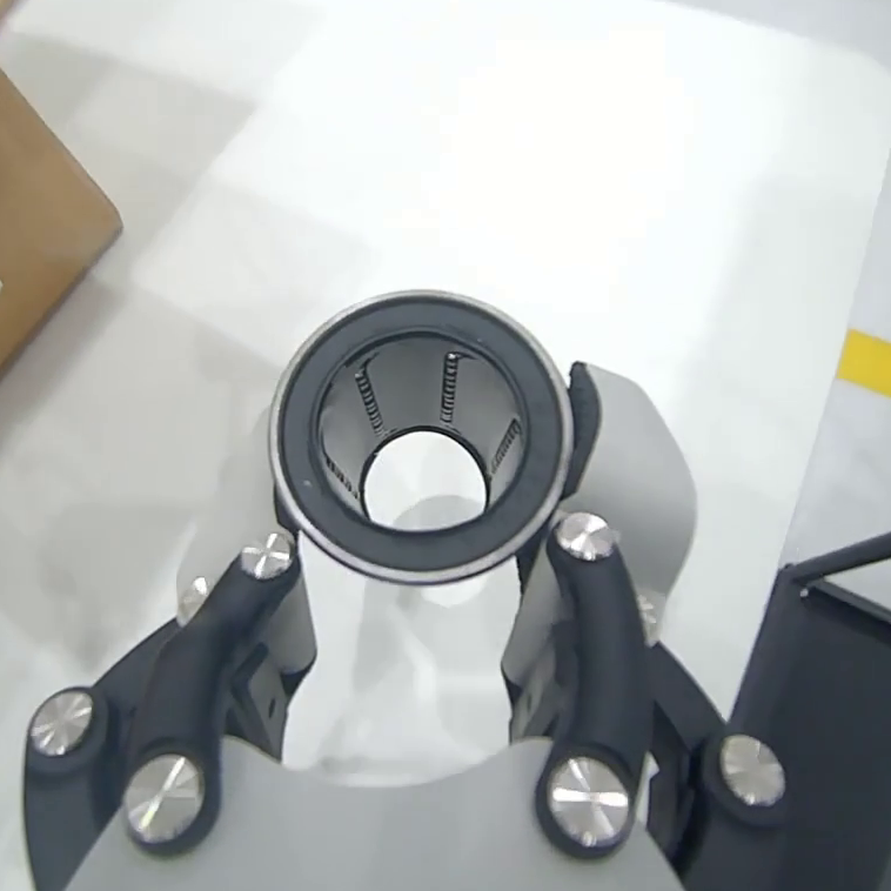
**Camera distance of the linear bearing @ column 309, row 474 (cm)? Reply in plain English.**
The linear bearing @ column 309, row 474 lies at roughly 9.5 centimeters from the camera.

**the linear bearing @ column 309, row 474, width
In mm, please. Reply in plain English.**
From the image, the width of the linear bearing @ column 309, row 474 is estimated at 51 millimeters.

